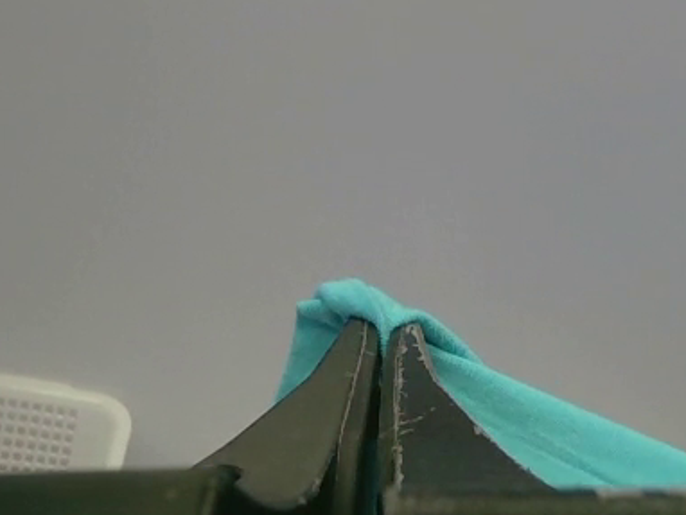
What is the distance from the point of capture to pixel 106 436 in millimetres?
659

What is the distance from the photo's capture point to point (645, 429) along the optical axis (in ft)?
2.41

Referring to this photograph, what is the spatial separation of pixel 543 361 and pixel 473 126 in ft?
0.87

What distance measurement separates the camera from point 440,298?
0.62 metres

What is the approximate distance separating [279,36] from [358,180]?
12.6 centimetres

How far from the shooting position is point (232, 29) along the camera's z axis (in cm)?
48.4

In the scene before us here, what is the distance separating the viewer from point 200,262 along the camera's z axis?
0.60m

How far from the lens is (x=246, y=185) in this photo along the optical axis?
55.3 cm

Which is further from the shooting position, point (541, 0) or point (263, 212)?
point (263, 212)

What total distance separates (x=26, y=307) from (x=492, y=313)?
0.40 m

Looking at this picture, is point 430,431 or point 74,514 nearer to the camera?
point 74,514

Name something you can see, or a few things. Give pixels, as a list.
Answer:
- cloth (349, 313)

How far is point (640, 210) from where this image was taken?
572mm

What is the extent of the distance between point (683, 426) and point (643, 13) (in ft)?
1.54

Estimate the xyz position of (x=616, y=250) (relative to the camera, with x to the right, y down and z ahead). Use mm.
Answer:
(241, -6, 594)

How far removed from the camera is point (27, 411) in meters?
0.67

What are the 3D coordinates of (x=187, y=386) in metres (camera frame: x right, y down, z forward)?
(-0.143, 0.120, 0.683)
